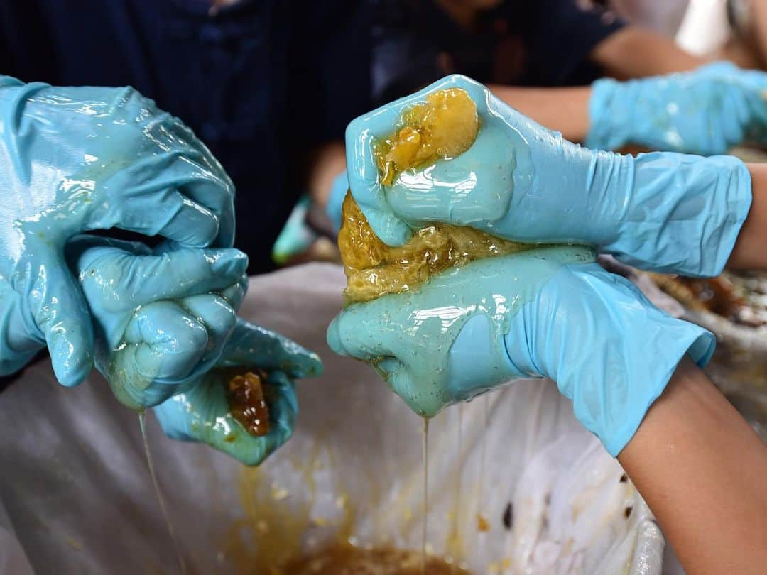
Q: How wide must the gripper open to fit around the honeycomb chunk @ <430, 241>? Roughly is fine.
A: About 0.09 m
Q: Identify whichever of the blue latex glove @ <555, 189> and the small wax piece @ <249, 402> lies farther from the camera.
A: The small wax piece
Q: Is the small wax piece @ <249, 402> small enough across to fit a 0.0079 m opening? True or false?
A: False
